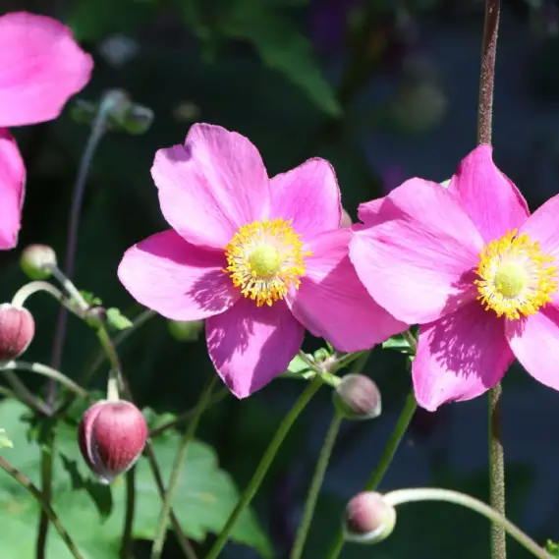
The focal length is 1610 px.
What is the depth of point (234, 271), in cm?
36.1
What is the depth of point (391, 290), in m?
0.345
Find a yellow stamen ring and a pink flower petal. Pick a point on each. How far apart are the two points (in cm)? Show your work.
Yellow stamen ring: at (265, 260), depth: about 35.4 cm
Pink flower petal: at (419, 253), depth: about 35.8 cm
Gap in the image plane: about 3.4 cm
Depth gap = 35.8 - 35.4 = 0.4 cm
Straight-line distance = sqrt(gap in the image plane^2 + depth gap^2) = sqrt(3.4^2 + 0.4^2) = 3.4 cm
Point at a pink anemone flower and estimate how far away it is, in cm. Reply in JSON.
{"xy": [503, 281], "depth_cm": 35.5}
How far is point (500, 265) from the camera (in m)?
0.359
